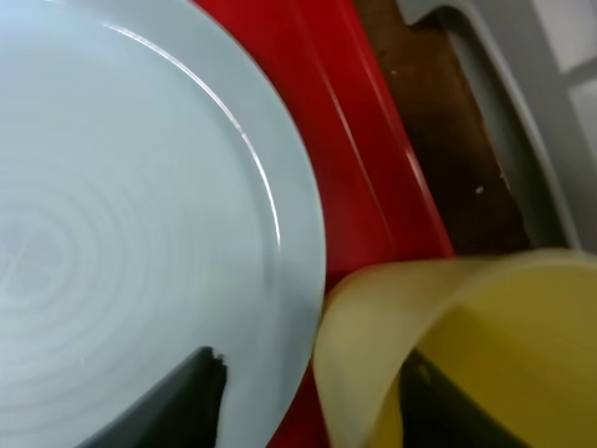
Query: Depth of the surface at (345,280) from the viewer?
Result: Roughly 14.8 cm from the viewpoint.
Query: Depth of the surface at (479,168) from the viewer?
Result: Roughly 17.8 cm from the viewpoint.
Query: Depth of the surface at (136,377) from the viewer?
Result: Roughly 13.1 cm from the viewpoint.
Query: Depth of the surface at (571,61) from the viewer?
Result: Roughly 12.5 cm from the viewpoint.
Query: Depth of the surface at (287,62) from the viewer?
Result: Roughly 15.3 cm from the viewpoint.
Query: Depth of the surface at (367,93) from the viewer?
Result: Roughly 14.9 cm from the viewpoint.
